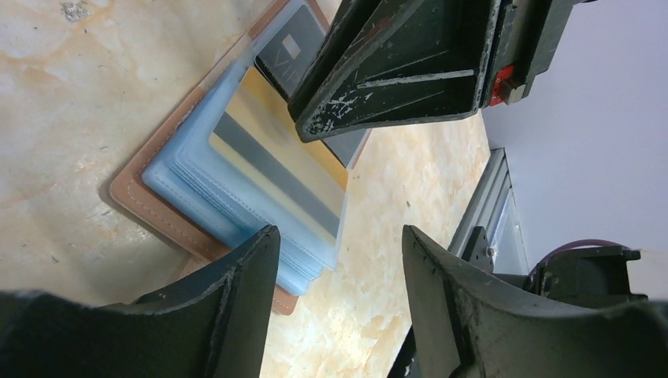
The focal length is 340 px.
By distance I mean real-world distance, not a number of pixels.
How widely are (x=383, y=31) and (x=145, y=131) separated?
96 millimetres

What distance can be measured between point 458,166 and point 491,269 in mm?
152

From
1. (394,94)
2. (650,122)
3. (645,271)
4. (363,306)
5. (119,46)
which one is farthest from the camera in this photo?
(650,122)

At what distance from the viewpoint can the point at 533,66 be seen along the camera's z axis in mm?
129

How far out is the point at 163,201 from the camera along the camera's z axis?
128 mm

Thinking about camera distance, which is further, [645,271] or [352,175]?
[645,271]

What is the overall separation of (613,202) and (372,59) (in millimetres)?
595

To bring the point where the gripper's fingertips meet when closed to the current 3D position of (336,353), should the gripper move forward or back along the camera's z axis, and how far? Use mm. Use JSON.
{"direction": "forward", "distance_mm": 58}

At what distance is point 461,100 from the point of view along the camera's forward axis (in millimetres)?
149

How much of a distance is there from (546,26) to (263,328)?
0.14 metres

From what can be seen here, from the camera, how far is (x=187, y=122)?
13.5cm

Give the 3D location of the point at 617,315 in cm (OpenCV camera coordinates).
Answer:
(3.1, 1.4, 3.8)

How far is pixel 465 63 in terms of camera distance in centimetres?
13.5

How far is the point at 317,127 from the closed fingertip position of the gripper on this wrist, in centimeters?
4.8

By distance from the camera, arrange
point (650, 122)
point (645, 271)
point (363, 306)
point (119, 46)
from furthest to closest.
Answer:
point (650, 122) → point (645, 271) → point (363, 306) → point (119, 46)

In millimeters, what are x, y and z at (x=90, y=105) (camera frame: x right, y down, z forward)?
(-85, -29, 115)

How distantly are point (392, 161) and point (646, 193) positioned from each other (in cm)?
48.3

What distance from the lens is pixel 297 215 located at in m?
0.17

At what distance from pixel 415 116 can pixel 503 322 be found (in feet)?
0.37

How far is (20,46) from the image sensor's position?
4.03 inches

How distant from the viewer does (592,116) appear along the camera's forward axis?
19.60 inches

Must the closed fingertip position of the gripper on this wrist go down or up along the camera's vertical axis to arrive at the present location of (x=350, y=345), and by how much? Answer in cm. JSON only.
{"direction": "down", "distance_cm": 8.1}

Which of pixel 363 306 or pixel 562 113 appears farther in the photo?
pixel 562 113

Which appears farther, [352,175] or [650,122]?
[650,122]

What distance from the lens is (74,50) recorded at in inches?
4.44

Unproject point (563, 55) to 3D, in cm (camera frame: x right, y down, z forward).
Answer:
(31.8, -18.9, 47.7)

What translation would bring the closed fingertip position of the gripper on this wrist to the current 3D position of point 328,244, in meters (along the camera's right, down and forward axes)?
(-0.006, 0.010, 0.030)
